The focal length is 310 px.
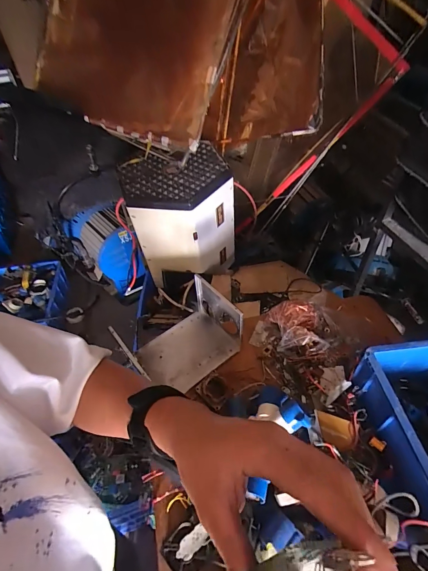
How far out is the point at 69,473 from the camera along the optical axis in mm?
324

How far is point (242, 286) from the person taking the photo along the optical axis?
1525 mm

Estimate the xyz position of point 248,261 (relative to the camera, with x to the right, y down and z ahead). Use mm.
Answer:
(198, -138, 1762)

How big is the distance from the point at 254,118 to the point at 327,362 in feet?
4.13

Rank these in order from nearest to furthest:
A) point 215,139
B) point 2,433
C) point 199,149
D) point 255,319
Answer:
point 2,433, point 255,319, point 199,149, point 215,139

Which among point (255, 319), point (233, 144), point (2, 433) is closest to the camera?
point (2, 433)

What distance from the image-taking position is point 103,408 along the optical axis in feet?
1.12

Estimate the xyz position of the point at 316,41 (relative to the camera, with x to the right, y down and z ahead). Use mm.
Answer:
(487, -1154, 1457)

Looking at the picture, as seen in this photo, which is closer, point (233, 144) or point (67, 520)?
point (67, 520)

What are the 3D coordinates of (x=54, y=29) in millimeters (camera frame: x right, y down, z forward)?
(-856, -1371, 1652)

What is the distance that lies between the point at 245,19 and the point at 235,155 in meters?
0.58

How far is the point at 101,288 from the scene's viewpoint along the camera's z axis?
2109 millimetres

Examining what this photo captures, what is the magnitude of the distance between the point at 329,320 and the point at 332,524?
912mm

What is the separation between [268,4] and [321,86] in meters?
0.59

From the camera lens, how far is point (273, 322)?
99.8 centimetres

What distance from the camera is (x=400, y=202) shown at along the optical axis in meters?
1.02

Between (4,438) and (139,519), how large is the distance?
1127mm

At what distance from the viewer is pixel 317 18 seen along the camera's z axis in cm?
134.7

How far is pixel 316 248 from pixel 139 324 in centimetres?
103.6

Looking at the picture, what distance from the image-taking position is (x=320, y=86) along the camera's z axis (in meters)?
1.22

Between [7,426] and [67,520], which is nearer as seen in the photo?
[7,426]

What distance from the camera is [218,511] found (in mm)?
192
